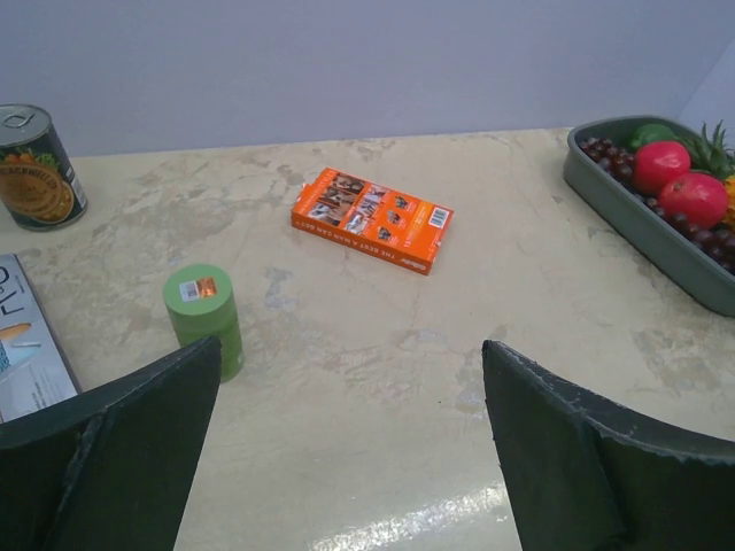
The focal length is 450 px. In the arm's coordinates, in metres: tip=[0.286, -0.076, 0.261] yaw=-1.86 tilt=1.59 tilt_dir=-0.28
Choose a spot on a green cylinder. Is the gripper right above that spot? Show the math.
Green cylinder: pixel (198, 293)
Where the gripper would land: (327, 538)
Offset right in the picture ≈ -0.108 m
Offset up in the picture ≈ 0.134 m
Picture right, in the arm's axes = (cos(yaw), sin(yaw)) = (cos(-1.86), sin(-1.86)) = (-0.285, -0.958)
Picture up, in the arm's axes = (-sin(yaw), cos(yaw)) = (0.958, -0.285)
Move = offset right × picture right + offset up × picture up = -0.108 × (-0.285, -0.958) + 0.134 × (0.958, -0.285) = (0.159, 0.065) m
New position = tip + move = (0.286, -0.076) + (0.159, 0.065) = (0.445, -0.011) m
Distance to move = √(0.159² + 0.065²) = 0.172 m
Lined up (within 0.02 m)? 0.172 ≥ 0.02, so no
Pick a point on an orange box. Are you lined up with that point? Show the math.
Orange box: pixel (399, 229)
Where the gripper would land: (327, 538)
Offset right in the picture ≈ 0.061 m
Offset up in the picture ≈ 0.314 m
Picture right, in the arm's axes = (cos(yaw), sin(yaw)) = (cos(-1.86), sin(-1.86)) = (-0.285, -0.958)
Picture up, in the arm's axes = (-sin(yaw), cos(yaw)) = (0.958, -0.285)
Move = offset right × picture right + offset up × picture up = 0.061 × (-0.285, -0.958) + 0.314 × (0.958, -0.285) = (0.283, -0.148) m
New position = tip + move = (0.286, -0.076) + (0.283, -0.148) = (0.569, -0.224) m
Distance to move = √(0.283² + (-0.148)²) = 0.319 m
Lined up (within 0.02 m)? 0.319 ≥ 0.02, so no
